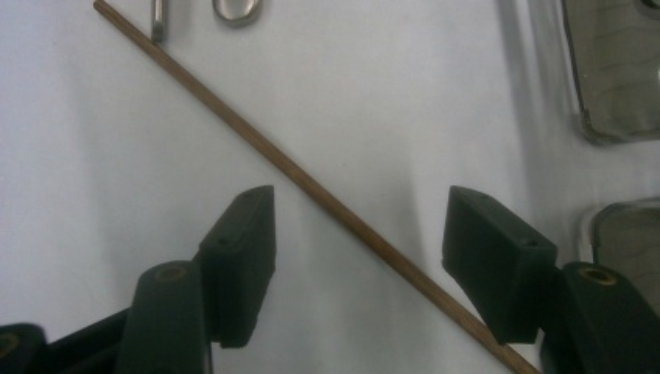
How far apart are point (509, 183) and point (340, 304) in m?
0.080

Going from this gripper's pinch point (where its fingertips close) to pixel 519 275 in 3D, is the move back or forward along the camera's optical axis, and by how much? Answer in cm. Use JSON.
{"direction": "back", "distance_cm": 4.5}

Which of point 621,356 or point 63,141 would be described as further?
point 63,141

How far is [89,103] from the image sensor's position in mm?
124

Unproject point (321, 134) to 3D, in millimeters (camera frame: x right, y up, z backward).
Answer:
(-3, 20, -127)

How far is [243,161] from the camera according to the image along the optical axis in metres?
0.126

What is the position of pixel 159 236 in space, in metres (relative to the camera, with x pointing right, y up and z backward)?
(-0.064, -0.018, -0.127)

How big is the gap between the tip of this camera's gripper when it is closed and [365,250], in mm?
24

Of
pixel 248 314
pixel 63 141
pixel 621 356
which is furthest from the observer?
pixel 63 141

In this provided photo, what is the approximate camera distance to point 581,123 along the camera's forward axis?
0.127m

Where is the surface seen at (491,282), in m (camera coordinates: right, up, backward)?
(0.036, -0.021, -0.075)

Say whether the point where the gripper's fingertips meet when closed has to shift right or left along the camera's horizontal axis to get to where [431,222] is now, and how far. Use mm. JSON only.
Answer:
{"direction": "right", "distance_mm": 30}

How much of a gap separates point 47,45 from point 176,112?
0.172 ft

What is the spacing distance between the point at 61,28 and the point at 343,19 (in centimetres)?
10.3

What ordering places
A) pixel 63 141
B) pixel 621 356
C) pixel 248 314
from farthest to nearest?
pixel 63 141 → pixel 248 314 → pixel 621 356

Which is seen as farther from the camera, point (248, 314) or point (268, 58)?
point (268, 58)

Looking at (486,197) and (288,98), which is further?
(288,98)

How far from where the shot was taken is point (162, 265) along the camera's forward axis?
0.067 m

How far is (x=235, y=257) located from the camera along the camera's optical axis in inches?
2.59

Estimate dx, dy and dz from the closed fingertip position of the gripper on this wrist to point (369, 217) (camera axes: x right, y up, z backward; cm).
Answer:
(0.6, -0.5, -1.6)

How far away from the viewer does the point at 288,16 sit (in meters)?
0.125

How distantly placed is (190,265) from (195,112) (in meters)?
0.076

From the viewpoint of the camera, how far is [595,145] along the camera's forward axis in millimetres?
129

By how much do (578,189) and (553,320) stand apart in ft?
0.285

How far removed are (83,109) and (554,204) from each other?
0.182 meters

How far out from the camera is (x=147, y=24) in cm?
12.4

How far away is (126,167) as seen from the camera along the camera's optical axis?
0.125 meters
